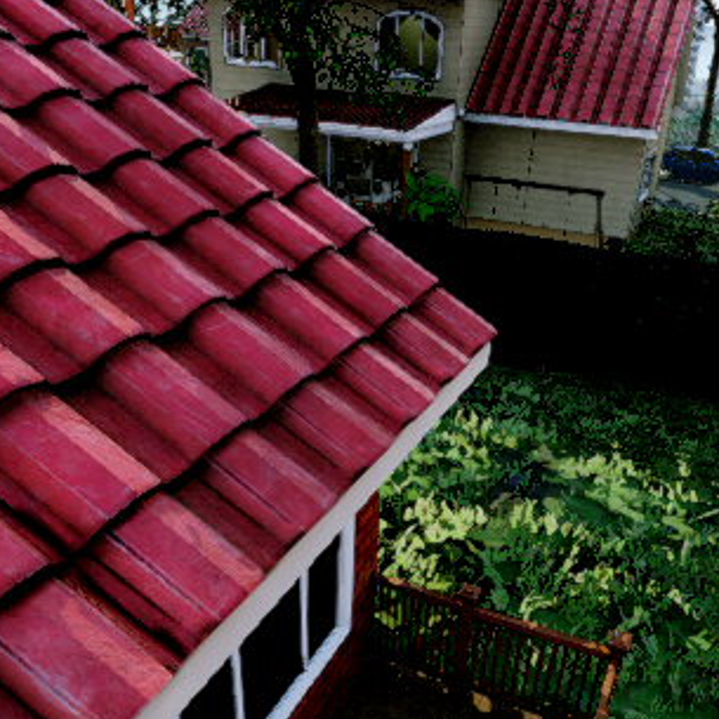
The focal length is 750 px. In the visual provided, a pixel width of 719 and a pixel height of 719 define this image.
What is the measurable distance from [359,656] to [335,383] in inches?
123

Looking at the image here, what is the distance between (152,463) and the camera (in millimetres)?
2806

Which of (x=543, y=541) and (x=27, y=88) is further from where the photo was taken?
(x=543, y=541)

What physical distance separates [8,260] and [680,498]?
919 centimetres

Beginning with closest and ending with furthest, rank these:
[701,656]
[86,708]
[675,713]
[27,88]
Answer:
[86,708] → [27,88] → [675,713] → [701,656]

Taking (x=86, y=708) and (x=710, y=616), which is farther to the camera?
(x=710, y=616)

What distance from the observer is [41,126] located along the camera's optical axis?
4.09 meters

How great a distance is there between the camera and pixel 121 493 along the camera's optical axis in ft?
8.27

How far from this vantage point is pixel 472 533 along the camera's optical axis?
905 cm

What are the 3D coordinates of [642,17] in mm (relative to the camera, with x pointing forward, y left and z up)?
(21628, -7799, 9171)

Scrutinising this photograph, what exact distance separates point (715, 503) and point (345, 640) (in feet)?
20.9

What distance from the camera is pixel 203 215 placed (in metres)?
4.08

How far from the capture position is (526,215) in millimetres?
22721

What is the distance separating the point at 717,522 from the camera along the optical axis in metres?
9.50

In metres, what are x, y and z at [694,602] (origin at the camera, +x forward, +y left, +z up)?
(7.85, -3.67, -2.68)

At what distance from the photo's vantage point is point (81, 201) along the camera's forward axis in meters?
3.62

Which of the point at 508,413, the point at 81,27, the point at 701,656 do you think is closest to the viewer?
the point at 81,27

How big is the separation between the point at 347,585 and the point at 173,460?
9.14 feet

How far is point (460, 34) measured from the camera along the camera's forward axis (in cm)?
2088

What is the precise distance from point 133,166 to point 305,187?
3.91 feet

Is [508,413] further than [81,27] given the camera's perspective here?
Yes

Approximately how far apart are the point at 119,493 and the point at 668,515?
872 cm

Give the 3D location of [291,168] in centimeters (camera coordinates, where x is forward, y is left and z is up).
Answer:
(497, 42, 117)
